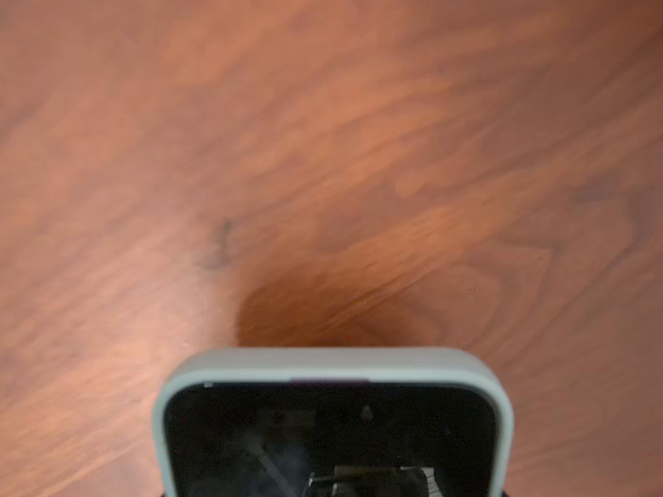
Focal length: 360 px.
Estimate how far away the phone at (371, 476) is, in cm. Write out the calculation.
Actual size ≈ 7.4 cm
Opposite edges: (163, 476), (504, 476)
Apparent size = 504 - 163 = 341 px
Distance from the camera = focal length · actual size / apparent size = 360 · 7.4 / 341 = 7.8 cm
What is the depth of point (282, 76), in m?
0.087
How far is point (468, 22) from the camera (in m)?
0.085
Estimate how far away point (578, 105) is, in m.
0.091
